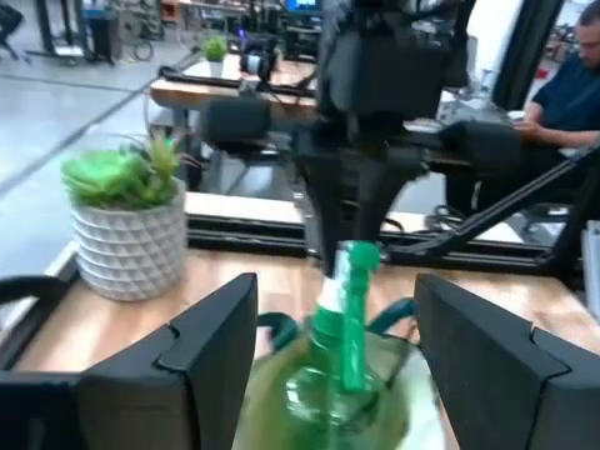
### What depth does the camera see pixel column 520, row 349 at? I need it in inches.
approximately 2.6 inches

### Please compare pixel column 415, row 254 and pixel column 493, row 169 and say which is nearer to the camera.
pixel column 493, row 169

### which one is more distant pixel column 88, row 109 or pixel column 249, row 279
pixel column 88, row 109

### How far does pixel column 594, row 36 lie from the point of view of this shot? I need it in inches.
approximately 69.4 inches

### What's the z-distance of pixel column 20, row 321 from the camera? I need it in inches.
approximately 17.1 inches

### In the actual world, pixel column 594, row 36 is how far from pixel column 20, row 321? I need it in inches.
approximately 89.7 inches

